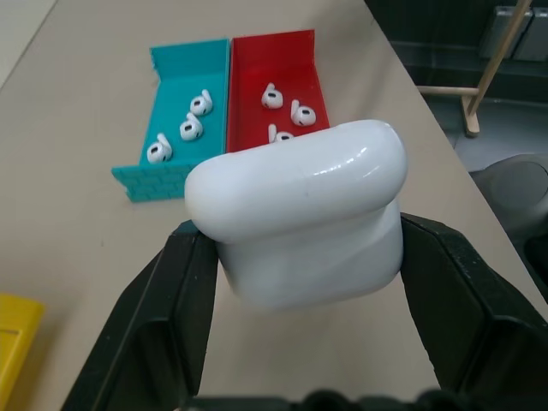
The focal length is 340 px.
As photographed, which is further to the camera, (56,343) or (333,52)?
(333,52)

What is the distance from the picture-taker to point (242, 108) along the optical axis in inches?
10.68

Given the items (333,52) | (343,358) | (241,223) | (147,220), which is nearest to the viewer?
(241,223)

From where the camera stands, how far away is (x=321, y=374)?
15.0 centimetres

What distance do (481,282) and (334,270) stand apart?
3.4 centimetres

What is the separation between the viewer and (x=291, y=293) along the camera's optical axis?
89 mm

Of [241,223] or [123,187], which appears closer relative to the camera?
[241,223]

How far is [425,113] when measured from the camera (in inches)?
10.22

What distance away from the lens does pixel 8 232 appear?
21.9cm

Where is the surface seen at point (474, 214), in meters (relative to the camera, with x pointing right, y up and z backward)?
(0.121, -0.004, -0.202)

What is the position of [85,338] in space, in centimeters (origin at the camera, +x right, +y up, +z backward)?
(-10.0, -6.8, -17.5)

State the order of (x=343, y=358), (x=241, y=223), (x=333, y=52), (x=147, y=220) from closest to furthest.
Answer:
(x=241, y=223) < (x=343, y=358) < (x=147, y=220) < (x=333, y=52)

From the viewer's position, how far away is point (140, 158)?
25.0 cm

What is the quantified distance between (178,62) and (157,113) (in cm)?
5.5

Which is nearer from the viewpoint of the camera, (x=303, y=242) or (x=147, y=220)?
(x=303, y=242)

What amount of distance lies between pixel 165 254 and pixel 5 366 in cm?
12.9

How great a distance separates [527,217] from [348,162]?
1.129ft

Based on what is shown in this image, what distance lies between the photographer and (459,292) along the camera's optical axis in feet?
0.216

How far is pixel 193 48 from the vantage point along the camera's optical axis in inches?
11.34

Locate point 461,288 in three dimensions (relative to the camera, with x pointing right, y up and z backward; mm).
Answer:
(37, -16, -65)

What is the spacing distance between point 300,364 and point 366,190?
0.357ft

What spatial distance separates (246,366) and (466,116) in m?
1.182

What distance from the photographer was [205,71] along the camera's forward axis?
0.302 m
